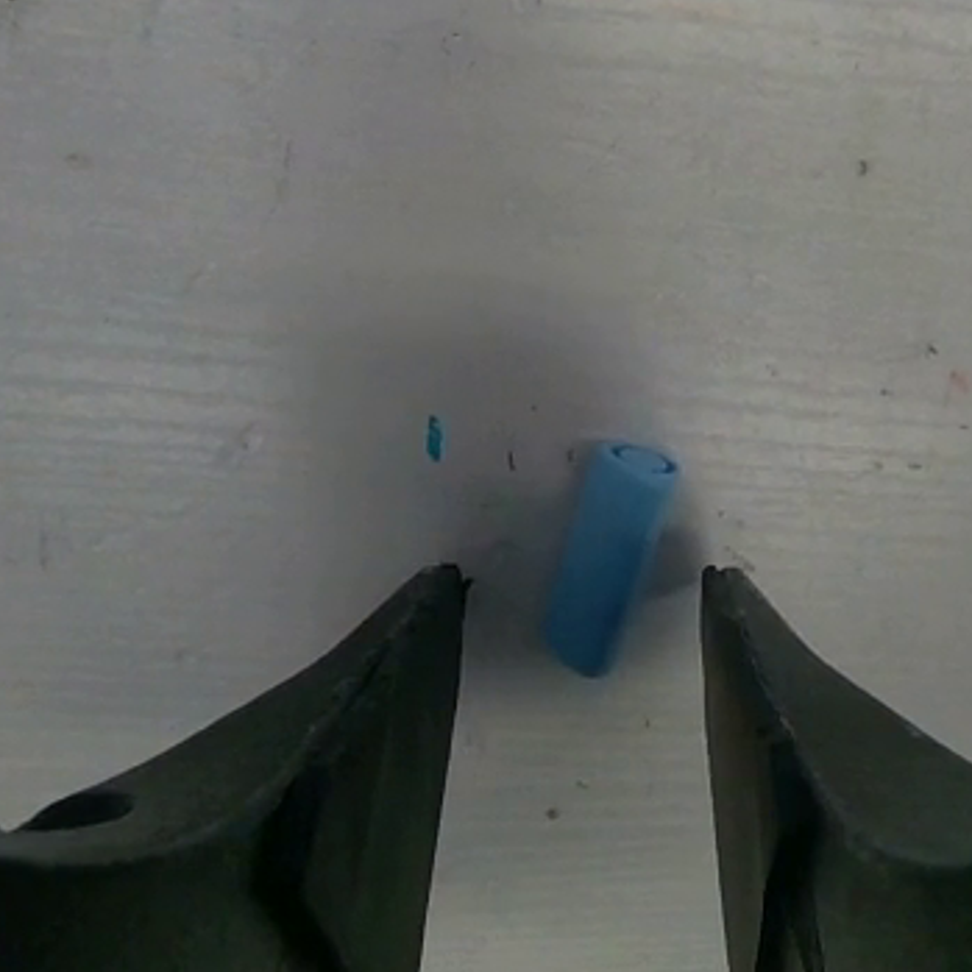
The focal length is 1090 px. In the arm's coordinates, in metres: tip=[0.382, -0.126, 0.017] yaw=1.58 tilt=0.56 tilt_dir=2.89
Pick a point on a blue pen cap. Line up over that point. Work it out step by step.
Blue pen cap: pixel (633, 480)
Spot straight below the gripper: (587, 586)
Error right in the image ≈ 0.006 m
Error up in the image ≈ 0.016 m
Image right, in the arm's axes = (cos(yaw), sin(yaw)) = (cos(1.58), sin(1.58)) = (-0.009, 1.000)
Image up, in the arm's axes = (-sin(yaw), cos(yaw)) = (-1.000, -0.009)
Move = error right · image right + error up · image up = 0.006 · (-0.009, 1.000) + 0.016 · (-1.000, -0.009) = (-0.016, 0.006) m
Goal = tip + move = (0.382, -0.126) + (-0.016, 0.006) = (0.366, -0.120) m
Distance to move = √((-0.016)² + 0.006²) = 0.017 m
Already lined up (within 0.02 m)? 0.017 < 0.02, so yes
